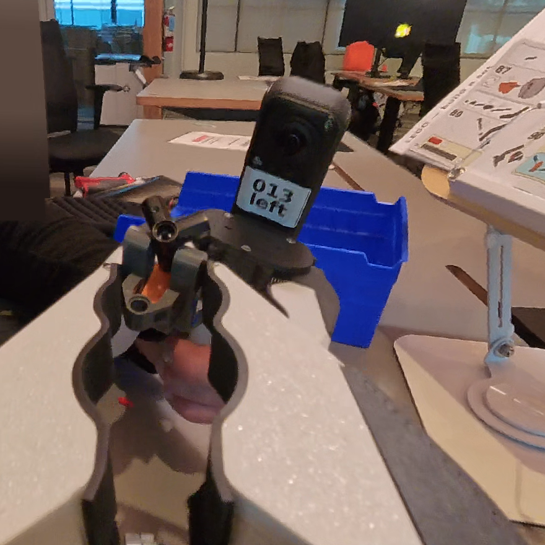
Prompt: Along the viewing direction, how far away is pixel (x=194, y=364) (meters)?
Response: roughly 0.275 meters

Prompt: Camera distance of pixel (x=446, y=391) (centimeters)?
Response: roughly 47.2 centimeters

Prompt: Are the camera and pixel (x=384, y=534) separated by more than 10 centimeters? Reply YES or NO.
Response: NO

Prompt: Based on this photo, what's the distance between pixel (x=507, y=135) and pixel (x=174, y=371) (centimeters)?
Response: roughly 34.1 centimeters

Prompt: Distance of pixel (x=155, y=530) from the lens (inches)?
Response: roughly 11.4 inches

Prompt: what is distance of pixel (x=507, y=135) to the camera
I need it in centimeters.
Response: roughly 46.7 centimeters

